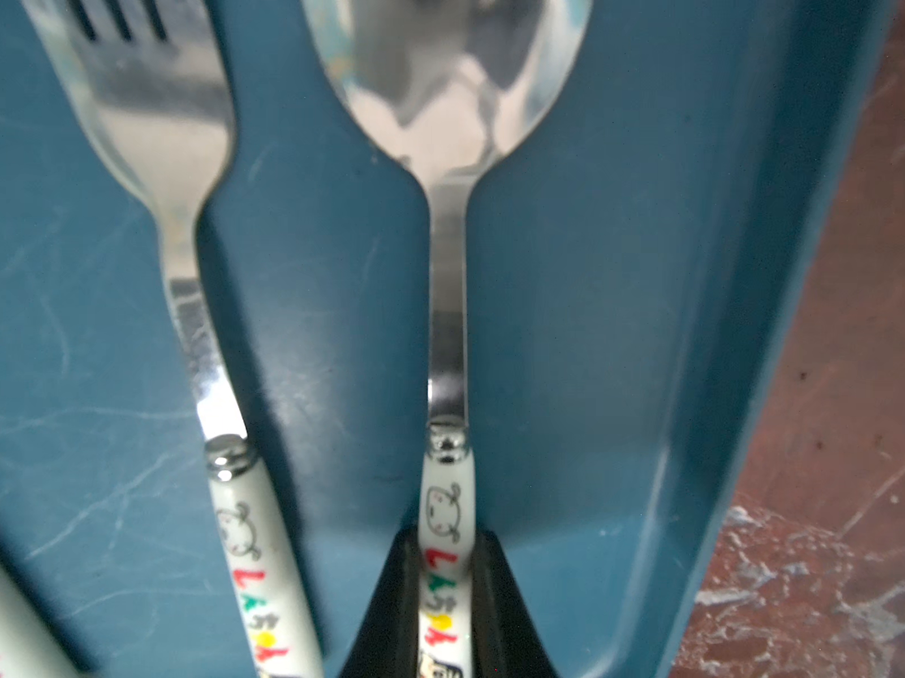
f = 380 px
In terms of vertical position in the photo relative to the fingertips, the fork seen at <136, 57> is further up.
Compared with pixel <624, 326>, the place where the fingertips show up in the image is lower.
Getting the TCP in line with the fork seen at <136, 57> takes 46 mm to the left and 97 mm up.
